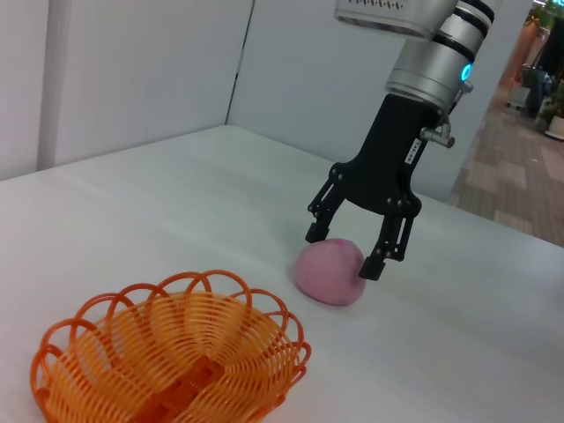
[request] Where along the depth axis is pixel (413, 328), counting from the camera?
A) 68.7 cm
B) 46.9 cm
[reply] B
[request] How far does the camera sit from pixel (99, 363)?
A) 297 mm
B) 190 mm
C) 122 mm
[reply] A
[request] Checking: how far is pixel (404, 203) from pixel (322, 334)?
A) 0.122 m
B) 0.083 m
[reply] A
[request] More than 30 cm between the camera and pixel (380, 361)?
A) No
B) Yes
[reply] B
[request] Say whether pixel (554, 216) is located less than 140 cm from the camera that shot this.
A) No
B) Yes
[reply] A
